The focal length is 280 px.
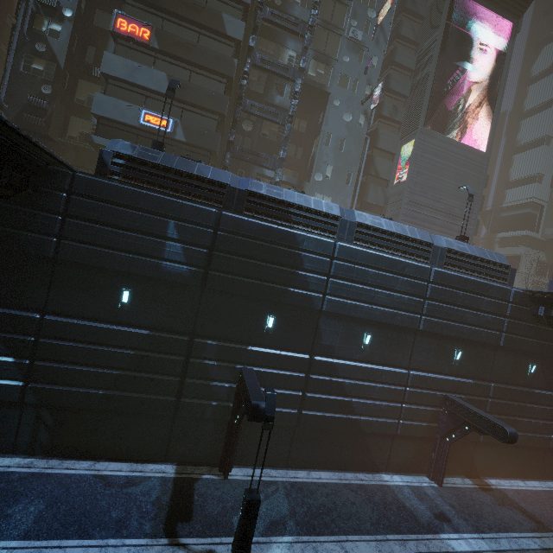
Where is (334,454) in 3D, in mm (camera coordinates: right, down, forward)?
(3134, 9589, 14859)

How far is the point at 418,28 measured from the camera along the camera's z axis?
31031mm

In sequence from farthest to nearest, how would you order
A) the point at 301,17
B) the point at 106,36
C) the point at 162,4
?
the point at 301,17, the point at 106,36, the point at 162,4

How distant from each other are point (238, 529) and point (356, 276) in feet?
36.7

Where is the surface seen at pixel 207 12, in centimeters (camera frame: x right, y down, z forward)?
(-526, -2021, 2117)

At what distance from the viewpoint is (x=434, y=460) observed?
15.8 m

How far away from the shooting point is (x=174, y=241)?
12492 mm

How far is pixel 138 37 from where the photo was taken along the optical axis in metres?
20.1

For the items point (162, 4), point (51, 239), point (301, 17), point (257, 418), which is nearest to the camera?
point (257, 418)

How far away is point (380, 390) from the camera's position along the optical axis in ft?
49.5

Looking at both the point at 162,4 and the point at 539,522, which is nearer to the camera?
the point at 539,522

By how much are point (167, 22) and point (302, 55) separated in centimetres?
1112

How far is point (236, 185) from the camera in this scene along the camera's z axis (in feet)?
44.9

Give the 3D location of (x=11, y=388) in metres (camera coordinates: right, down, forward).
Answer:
(-10.64, 4.50, 11.11)

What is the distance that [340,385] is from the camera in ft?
47.6

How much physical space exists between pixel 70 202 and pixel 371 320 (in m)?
15.0

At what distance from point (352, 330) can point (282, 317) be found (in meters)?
3.96

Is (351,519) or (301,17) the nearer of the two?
(351,519)

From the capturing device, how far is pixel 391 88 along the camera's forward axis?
1182 inches

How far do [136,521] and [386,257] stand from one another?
15.4 meters

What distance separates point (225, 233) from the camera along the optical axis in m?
12.8

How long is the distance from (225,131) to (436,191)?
71.4ft

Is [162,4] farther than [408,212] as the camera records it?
No
